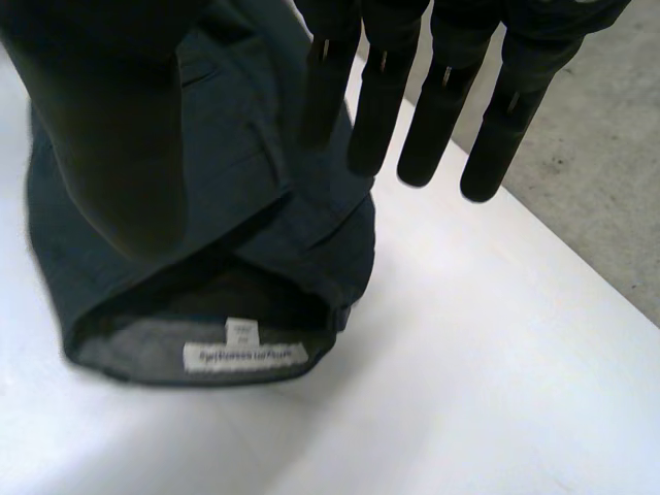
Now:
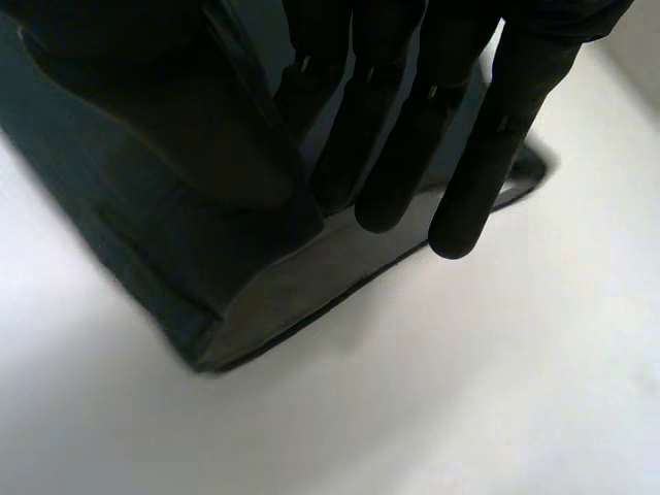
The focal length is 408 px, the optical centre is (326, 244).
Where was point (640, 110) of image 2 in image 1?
[517, 200]
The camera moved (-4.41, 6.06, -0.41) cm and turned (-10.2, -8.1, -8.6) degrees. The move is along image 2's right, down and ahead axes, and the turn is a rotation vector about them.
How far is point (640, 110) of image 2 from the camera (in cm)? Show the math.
In image 1: (517, 200)
Lens distortion: small
Without the rotation = (517, 200) rotated by (10.2, 8.1, 8.6) degrees = (611, 155)
Parallax in y = 155 − 110 = 45 px
Pixels from centre = 155 − 244 = -89 px
Depth = (focal length × move down − pixels from centre × move ahead) ÷ parallax = (408 × 6.06 − (-89) × (-0.41)) ÷ 45 = (2472.48 − 36.49) ÷ 45 = 2435.99 ÷ 45 = 54.1 cm
